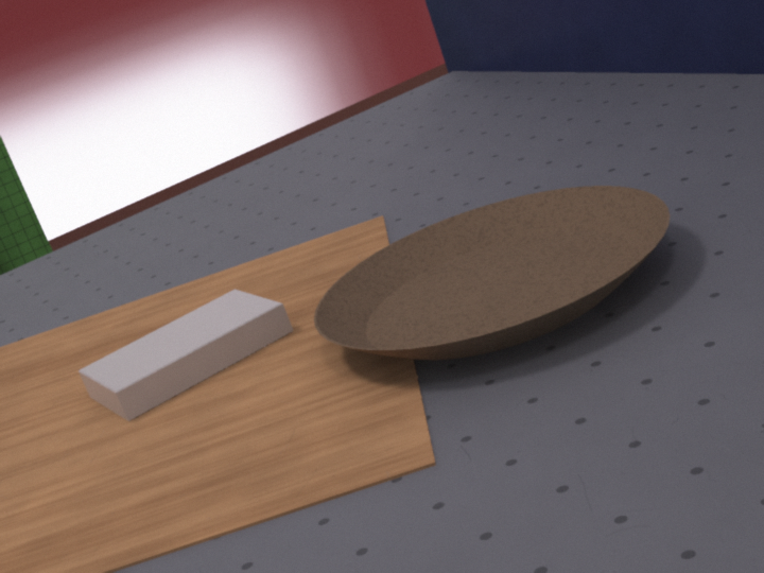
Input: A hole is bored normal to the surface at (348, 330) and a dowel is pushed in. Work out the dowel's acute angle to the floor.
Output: 54 deg.
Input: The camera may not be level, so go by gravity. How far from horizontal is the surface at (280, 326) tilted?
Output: 90 deg.
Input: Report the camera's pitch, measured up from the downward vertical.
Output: 71 deg.
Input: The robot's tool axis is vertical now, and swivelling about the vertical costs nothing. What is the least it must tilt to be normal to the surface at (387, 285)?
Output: 35 deg.
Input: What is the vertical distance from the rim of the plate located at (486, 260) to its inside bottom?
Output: 1.8 centimeters.
